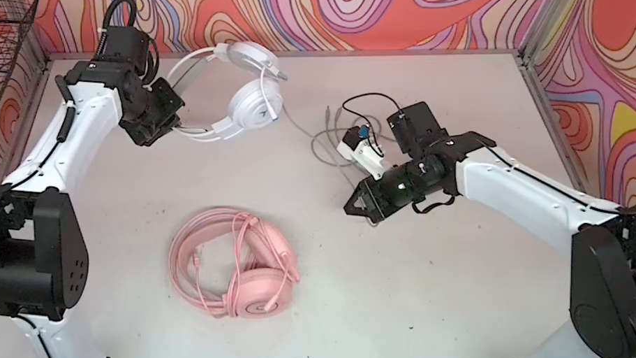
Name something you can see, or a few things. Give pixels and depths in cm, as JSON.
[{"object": "pink headphones", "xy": [262, 282], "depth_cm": 79.1}]
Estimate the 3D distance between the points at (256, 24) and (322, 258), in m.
0.568
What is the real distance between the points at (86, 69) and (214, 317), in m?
0.444
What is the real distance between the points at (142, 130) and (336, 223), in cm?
40.3
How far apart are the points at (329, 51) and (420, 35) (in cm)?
22.6
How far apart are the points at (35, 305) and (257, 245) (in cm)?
39.8
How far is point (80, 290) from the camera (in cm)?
53.2
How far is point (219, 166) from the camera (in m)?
0.907
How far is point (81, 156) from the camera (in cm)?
55.8
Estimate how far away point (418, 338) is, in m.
0.828
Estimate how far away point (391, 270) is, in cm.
91.7
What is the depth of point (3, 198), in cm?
49.5
